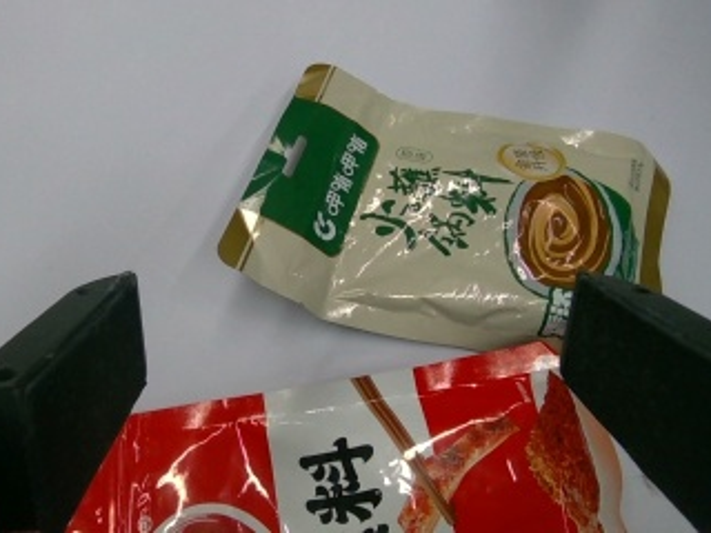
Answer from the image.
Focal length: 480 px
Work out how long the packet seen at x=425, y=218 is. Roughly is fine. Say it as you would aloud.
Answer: seventeen centimetres
